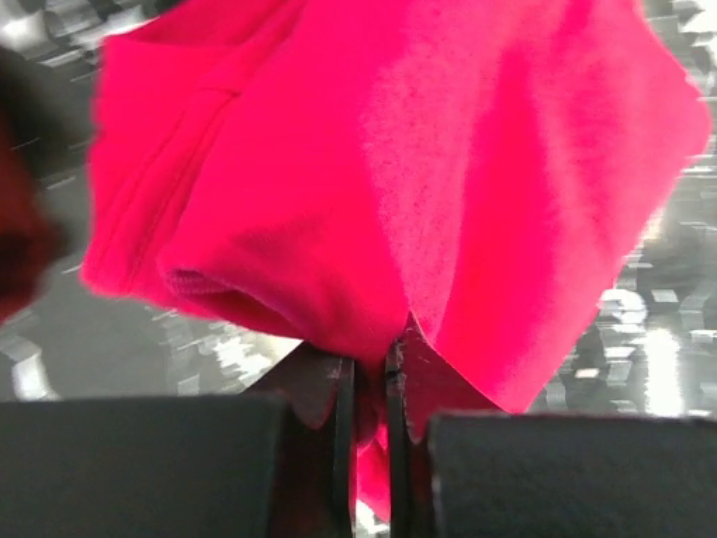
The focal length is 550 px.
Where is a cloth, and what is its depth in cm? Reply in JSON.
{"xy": [509, 152], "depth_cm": 18.3}
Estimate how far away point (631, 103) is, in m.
0.210
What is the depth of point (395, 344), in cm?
10.4
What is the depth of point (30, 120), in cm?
20.9
